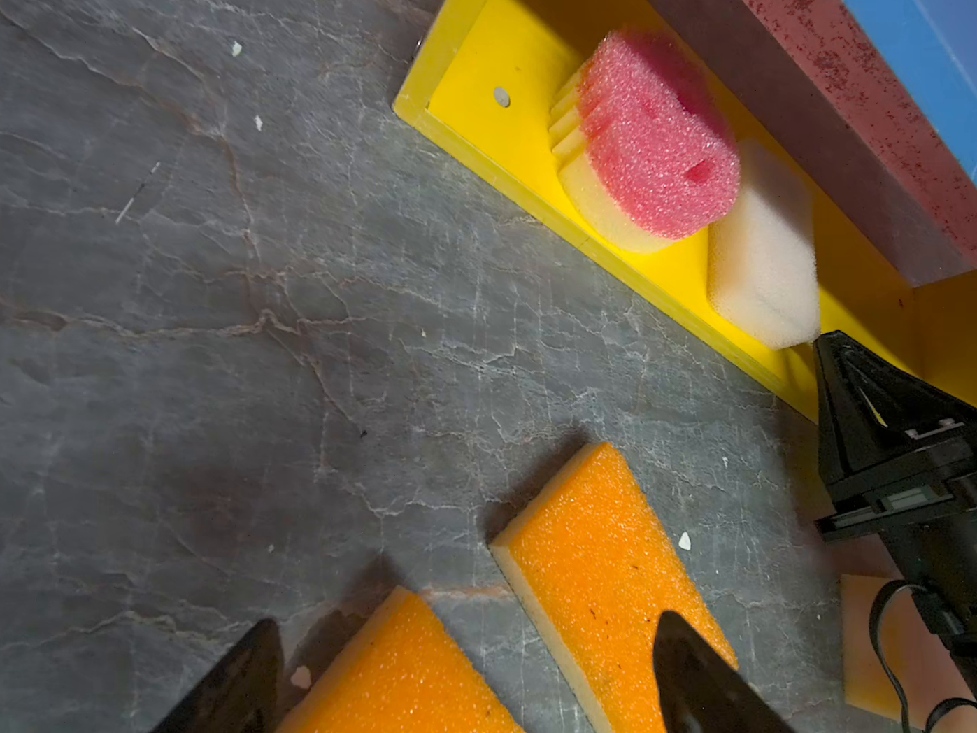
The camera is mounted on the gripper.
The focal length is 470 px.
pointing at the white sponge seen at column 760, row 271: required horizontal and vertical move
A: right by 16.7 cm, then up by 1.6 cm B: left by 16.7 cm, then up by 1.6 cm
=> A
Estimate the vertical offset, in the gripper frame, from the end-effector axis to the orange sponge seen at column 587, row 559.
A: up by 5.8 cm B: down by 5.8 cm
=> B
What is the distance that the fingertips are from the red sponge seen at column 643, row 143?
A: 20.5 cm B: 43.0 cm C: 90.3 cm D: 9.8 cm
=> A
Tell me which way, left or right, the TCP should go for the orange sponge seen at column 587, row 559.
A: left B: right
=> B
